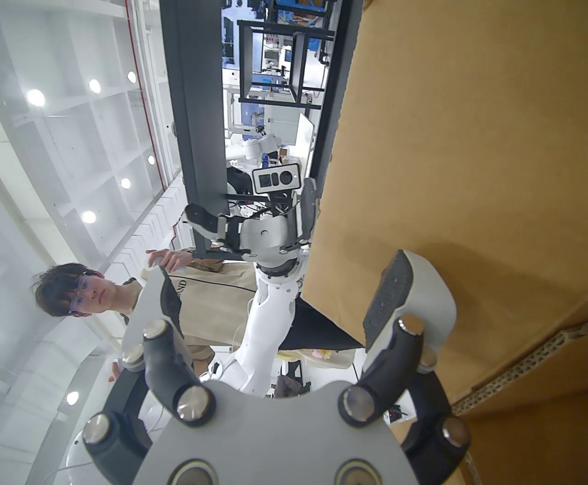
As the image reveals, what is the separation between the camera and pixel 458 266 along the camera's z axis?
95 mm

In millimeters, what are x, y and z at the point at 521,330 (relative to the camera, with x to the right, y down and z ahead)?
(101, 36, 88)

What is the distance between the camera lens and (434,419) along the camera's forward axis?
67 mm

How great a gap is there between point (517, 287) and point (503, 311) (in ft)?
0.043

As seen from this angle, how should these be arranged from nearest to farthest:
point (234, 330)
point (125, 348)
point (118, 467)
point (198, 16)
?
point (118, 467) → point (125, 348) → point (198, 16) → point (234, 330)

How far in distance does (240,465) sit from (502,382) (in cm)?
12.8

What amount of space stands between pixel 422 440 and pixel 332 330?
86.1 centimetres

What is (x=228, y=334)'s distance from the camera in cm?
72.9

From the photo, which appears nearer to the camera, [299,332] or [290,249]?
[290,249]

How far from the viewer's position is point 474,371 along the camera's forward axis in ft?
0.350

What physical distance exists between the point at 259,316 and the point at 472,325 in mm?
328

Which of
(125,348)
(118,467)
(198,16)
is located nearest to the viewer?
(118,467)

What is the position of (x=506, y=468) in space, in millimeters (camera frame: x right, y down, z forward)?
(120, 119, 104)

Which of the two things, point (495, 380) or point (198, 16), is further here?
point (198, 16)

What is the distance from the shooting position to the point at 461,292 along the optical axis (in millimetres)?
98

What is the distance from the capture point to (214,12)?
463mm

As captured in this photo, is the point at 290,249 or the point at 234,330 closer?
the point at 290,249

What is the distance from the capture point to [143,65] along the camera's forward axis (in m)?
3.516

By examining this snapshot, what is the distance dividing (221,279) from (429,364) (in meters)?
0.777

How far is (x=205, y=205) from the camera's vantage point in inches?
20.99

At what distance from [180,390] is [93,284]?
88.7cm

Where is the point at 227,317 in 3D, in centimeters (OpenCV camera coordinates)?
(-20.0, 23.9, 74.6)

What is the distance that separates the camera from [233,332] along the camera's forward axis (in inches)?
28.69
